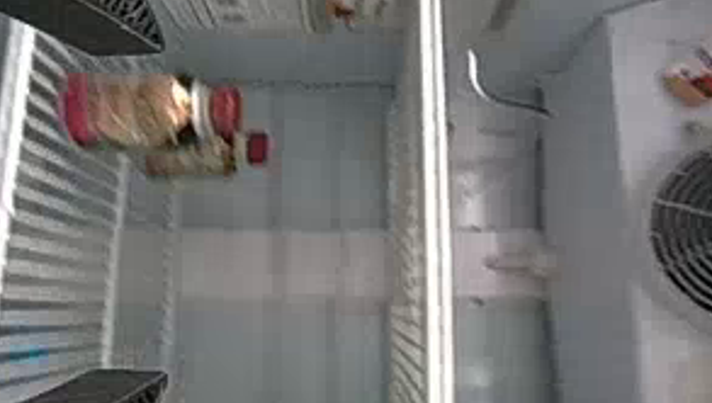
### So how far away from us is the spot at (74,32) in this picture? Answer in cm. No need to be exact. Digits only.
16

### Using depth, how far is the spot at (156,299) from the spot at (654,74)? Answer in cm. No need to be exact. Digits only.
59

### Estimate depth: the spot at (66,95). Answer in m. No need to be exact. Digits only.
0.39

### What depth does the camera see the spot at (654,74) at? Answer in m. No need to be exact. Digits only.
0.49

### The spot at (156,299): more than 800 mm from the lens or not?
No

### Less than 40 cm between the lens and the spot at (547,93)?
No

